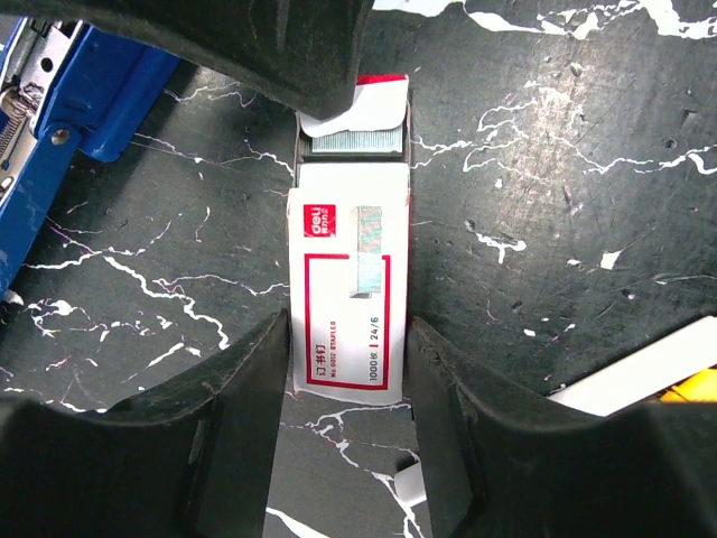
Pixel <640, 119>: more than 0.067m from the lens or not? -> yes
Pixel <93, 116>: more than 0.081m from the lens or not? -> yes
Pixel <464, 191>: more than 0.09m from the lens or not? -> yes
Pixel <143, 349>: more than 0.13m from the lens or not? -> yes
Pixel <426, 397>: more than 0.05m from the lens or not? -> yes
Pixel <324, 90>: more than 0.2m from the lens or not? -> no
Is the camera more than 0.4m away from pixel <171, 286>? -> no
